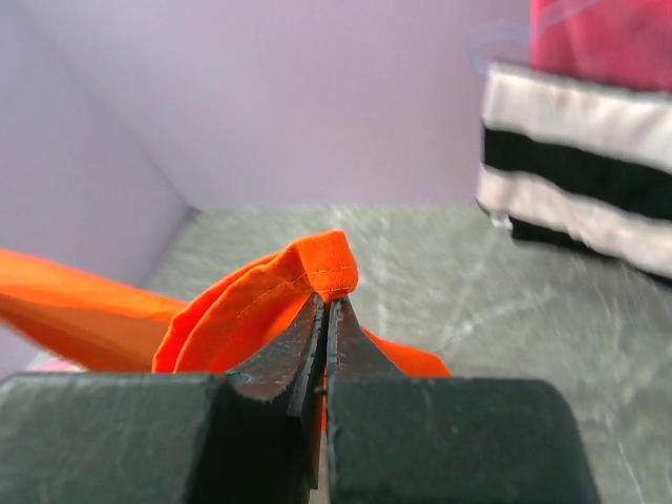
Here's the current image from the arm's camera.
> depth from camera for the spot at pixel [30, 28]
(in cm) Number only.
78.0
> If you measured from the camera, would the spot at pixel [647, 113] or the spot at pixel [143, 286] be closer?
spot at pixel [647, 113]
> Depth reading at the spot at pixel [610, 33] (cm)? Number only.
38.7
> The spot at pixel [153, 24] closer than 35 centimeters to the lens? True or false?
false
